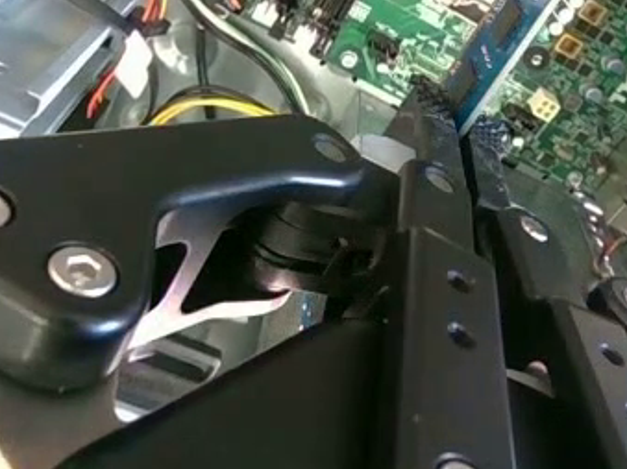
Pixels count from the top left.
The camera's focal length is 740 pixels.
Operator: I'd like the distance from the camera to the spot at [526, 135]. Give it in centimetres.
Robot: 35.3 cm
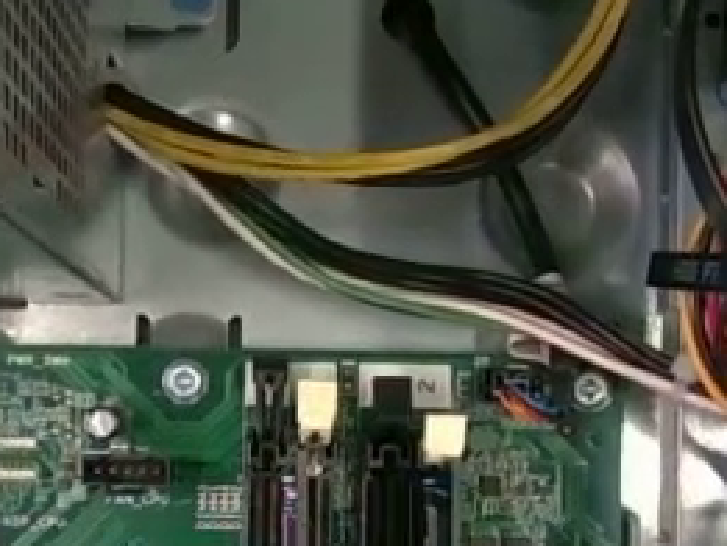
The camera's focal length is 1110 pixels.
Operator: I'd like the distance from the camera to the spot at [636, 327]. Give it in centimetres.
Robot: 20.9 cm
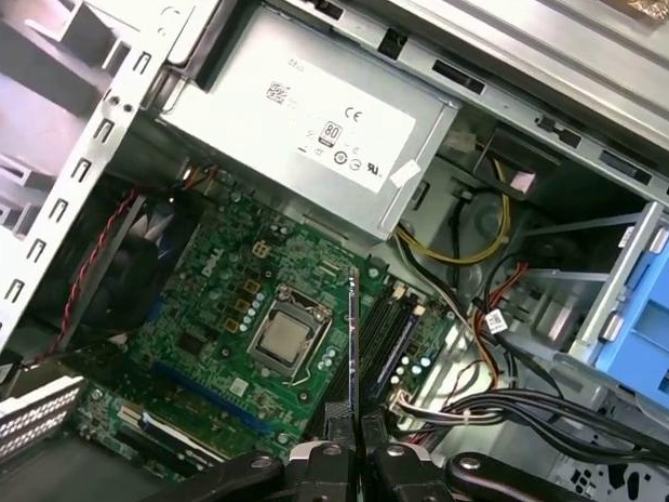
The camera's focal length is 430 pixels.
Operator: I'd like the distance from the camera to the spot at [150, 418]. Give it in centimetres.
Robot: 28.4 cm
